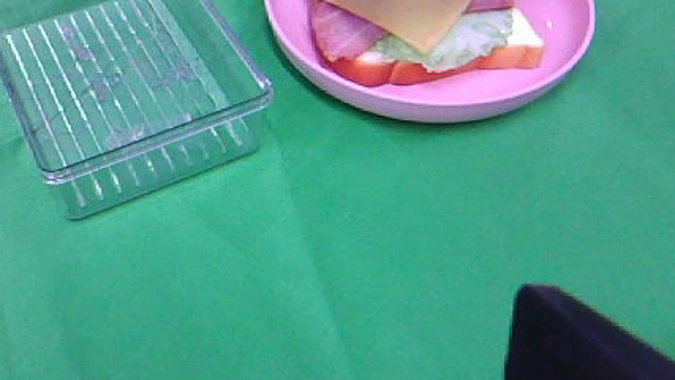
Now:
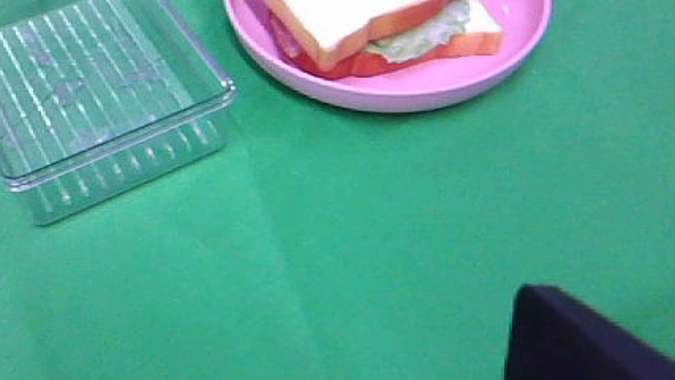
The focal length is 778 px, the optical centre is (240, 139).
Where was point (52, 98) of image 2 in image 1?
[90, 93]
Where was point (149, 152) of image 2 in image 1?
[183, 152]
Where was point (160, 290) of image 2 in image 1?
[188, 289]
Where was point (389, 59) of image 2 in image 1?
[429, 68]
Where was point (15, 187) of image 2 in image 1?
[50, 180]
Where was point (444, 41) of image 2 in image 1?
[486, 53]
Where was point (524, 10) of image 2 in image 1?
[567, 25]
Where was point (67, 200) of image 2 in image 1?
[100, 195]
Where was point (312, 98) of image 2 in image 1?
[348, 105]
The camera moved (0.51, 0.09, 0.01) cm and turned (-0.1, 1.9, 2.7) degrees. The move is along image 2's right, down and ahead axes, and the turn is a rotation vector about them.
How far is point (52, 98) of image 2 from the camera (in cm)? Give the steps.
Same point in image 1: (90, 93)
Lens distortion: small
With the camera's turn undone = (90, 93) rotated by (0.1, -1.9, -2.7) degrees = (61, 99)
Disparity in x = 61 − 52 = 9 px, too small to triangulate
Depth ≈ 49.3 cm
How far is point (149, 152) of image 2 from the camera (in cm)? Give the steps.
Same point in image 1: (183, 152)
Lens distortion: small
With the camera's turn undone = (183, 152) rotated by (0.1, -1.9, -2.7) degrees = (158, 154)
Disparity in x = 158 − 149 = 9 px, too small to triangulate
Depth ≈ 43.1 cm
